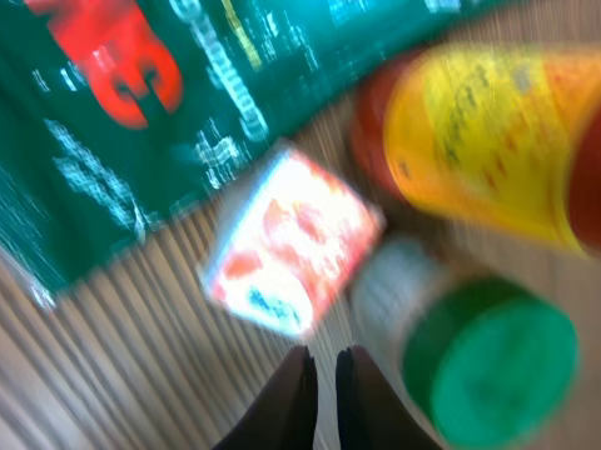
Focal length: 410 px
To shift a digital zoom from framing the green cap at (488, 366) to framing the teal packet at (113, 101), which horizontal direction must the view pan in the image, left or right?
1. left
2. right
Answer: 1.
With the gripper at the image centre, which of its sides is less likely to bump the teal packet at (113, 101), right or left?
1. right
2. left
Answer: 1.
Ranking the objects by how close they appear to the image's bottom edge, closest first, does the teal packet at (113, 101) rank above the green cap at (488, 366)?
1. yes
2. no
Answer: 2.
